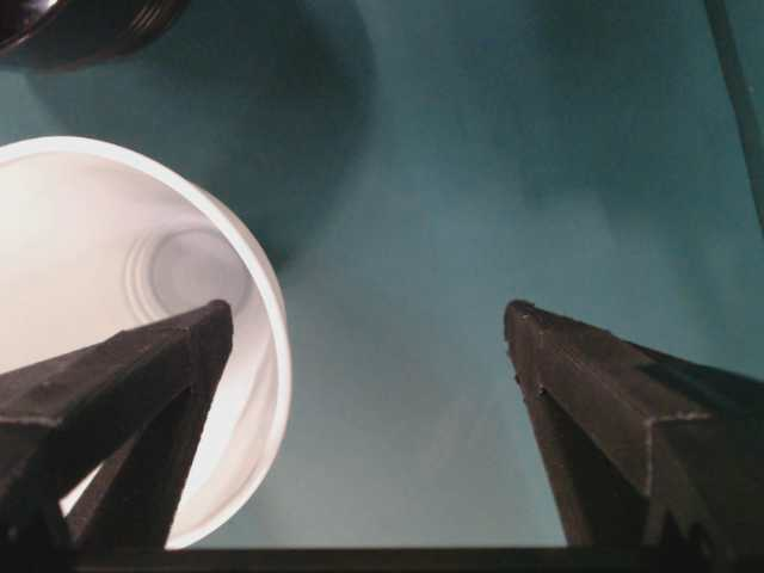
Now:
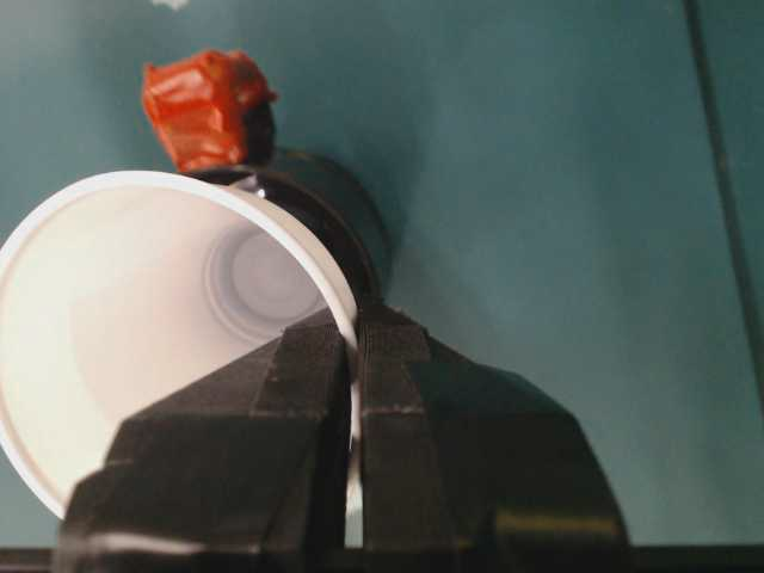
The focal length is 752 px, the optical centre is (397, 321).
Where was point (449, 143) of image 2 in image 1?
out of view
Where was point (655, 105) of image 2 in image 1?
out of view
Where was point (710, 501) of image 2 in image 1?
[689, 239]
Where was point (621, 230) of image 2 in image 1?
out of view
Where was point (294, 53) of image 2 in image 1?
out of view
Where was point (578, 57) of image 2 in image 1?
out of view
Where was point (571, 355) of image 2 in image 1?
[472, 36]
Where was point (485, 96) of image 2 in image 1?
out of view
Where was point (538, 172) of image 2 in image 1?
out of view
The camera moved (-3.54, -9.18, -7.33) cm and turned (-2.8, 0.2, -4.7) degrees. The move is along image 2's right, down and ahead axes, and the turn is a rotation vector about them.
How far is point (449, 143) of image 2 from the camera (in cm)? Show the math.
In image 1: out of view, so can't triangulate
Depth by eye ≈ 24.1 cm
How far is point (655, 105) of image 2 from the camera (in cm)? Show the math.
In image 1: out of view, so can't triangulate
Depth by eye ≈ 23.4 cm
